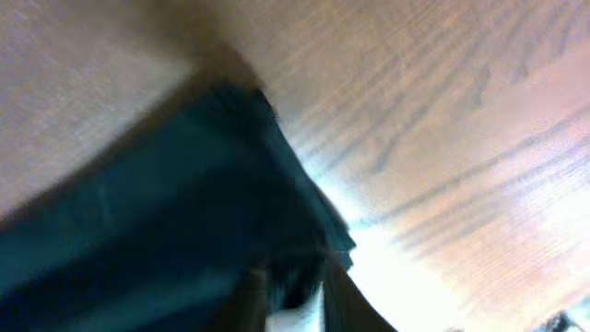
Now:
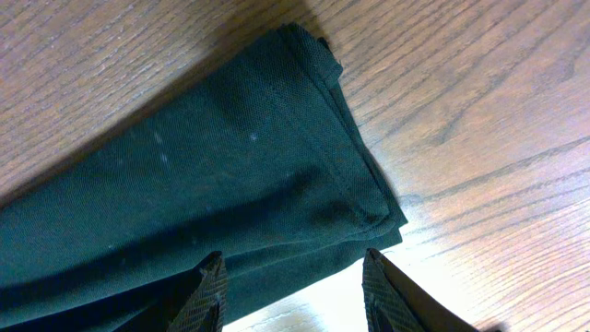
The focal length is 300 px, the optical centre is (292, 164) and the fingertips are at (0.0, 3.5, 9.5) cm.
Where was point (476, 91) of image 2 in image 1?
[402, 124]
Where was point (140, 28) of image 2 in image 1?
[85, 89]
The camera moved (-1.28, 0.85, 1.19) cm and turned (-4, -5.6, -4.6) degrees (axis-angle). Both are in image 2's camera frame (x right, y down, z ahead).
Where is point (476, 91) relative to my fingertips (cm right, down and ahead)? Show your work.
In image 1: (402, 124)
Lens distortion: small
With the camera's turn undone = (402, 124) rotated by (4, 5.6, 4.6) degrees = (442, 111)
Disparity in x = 442 - 476 = -34 px
Pixels from centre = 442 - 292 = 150 px
Depth = (focal length · move right - pixels from centre · move ahead) / disparity = (300 · (-1.28) - 150 · 1.19) / (-34) = (-384 - 178.5) / (-34) = -562.5 / (-34) = 16.5 cm
Right of the camera = (x - centre x) · depth / focal length = (476 - 292) · 16.5 / 300 = 10.1 cm
Down from the camera = (y - centre y) · depth / focal length = (91 - 164) · 16.5 / 300 = -4.0 cm
Offset = (right, down, depth) - fingertips = (10.1, -4.0, 16.5) - (0.0, 3.5, 9.5) = (10.1, -7.5, 7.0) cm
If I closed now, would that point be between the fingertips? no
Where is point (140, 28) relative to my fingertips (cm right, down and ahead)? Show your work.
In image 1: (85, 89)
Lens distortion: small
With the camera's turn undone = (85, 89) rotated by (4, 5.6, 4.6) degrees = (129, 57)
Disparity in y = 57 - 28 = 29 px
Pixels from centre = 57 - 164 = -107 px
Depth = (focal length · move down - pixels from centre · move ahead) / disparity = (300 · 0.85 - (-107) · 1.19) / 29 = (255 - (-127.33)) / 29 = 382.33 / 29 = 13.2 cm
Right of the camera = (x - centre x) · depth / focal length = (140 - 292) · 13.2 / 300 = -6.7 cm
Down from the camera = (y - centre y) · depth / focal length = (28 - 164) · 13.2 / 300 = -6.0 cm
Offset = (right, down, depth) - fingertips = (-6.7, -6.0, 13.2) - (0.0, 3.5, 9.5) = (-6.7, -9.5, 3.7) cm
If I closed now, would that point be between the fingertips? no
